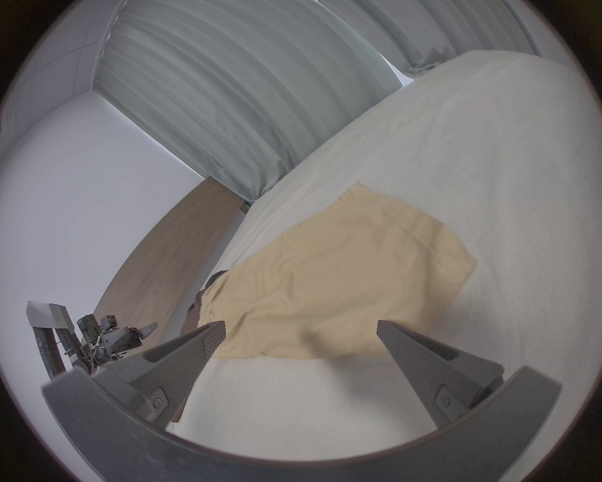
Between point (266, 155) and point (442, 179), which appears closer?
point (442, 179)

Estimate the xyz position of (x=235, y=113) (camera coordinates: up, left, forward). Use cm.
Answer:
(85.4, 43.4, 86.8)

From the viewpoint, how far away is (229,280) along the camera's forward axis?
0.377m

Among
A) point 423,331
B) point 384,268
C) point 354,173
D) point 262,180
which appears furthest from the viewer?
point 262,180

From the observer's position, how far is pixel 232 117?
0.896m

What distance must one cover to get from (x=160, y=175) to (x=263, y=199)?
88.9 centimetres

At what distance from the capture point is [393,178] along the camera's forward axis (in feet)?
0.734

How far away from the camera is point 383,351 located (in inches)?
4.16

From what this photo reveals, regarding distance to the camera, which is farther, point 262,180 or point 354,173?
point 262,180

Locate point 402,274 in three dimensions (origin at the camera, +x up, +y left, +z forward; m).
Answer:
(-0.028, -0.090, 0.128)

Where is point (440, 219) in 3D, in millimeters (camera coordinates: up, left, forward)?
(22, -140, 130)

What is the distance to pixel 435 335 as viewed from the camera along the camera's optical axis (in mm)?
84

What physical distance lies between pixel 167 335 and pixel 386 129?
1280 mm

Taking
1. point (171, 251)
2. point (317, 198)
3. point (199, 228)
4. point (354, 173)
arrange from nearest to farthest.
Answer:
point (354, 173) → point (317, 198) → point (171, 251) → point (199, 228)

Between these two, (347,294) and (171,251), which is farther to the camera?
(171,251)

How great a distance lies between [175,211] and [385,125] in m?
1.263

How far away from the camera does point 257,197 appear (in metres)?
1.360

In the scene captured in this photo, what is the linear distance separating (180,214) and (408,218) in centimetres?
126.0

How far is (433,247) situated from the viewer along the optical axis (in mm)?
119

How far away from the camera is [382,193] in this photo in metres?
0.223

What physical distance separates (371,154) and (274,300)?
370 mm

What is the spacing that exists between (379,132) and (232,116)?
101.1 cm

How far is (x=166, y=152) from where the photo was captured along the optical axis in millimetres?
1070
